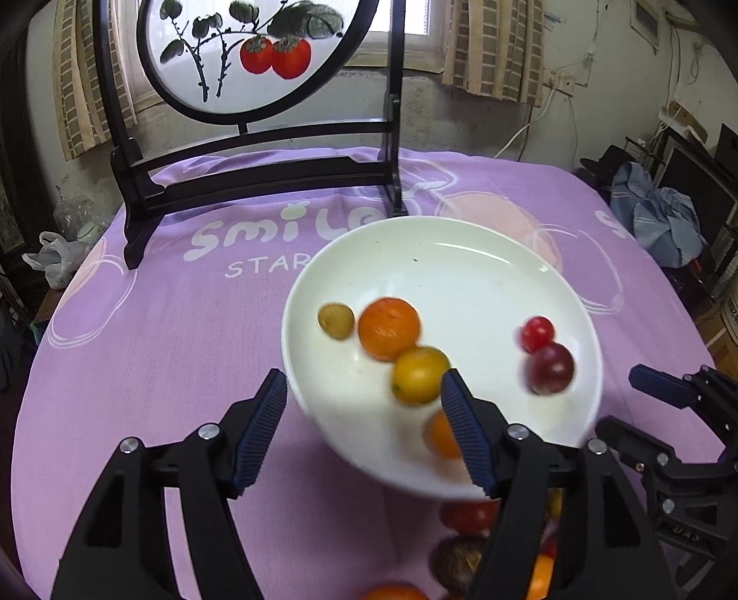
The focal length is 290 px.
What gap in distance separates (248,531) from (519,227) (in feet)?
1.30

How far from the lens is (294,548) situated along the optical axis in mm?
124

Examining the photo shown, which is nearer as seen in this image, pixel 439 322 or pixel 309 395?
pixel 309 395

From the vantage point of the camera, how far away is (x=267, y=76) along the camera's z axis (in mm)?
213

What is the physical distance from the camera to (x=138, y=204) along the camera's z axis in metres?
0.28

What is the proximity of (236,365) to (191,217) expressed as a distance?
0.841 ft

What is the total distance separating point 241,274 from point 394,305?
0.514 ft

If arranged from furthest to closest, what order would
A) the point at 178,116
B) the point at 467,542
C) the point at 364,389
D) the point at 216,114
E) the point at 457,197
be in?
1. the point at 178,116
2. the point at 457,197
3. the point at 216,114
4. the point at 364,389
5. the point at 467,542

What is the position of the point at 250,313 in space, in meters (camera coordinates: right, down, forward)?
(-0.102, 0.011, 0.235)

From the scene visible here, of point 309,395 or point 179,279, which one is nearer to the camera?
point 309,395

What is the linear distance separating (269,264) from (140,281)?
0.17 meters

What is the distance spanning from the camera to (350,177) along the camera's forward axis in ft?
1.08

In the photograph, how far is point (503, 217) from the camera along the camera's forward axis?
32.8 centimetres

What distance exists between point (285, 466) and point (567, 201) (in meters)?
0.51

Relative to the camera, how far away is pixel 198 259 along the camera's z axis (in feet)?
0.91

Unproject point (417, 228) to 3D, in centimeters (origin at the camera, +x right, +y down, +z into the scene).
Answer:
(4.9, -7.1, 28.4)

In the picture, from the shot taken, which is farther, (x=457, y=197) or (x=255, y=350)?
(x=457, y=197)

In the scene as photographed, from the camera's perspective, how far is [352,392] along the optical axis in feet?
0.62

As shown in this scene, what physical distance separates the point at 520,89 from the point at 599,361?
33.35 inches

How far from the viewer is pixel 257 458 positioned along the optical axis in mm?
77

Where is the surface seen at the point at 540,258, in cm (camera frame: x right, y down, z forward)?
(17.2, -4.2, 25.4)

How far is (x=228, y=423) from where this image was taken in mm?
78

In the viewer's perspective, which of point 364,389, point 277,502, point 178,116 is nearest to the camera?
point 277,502
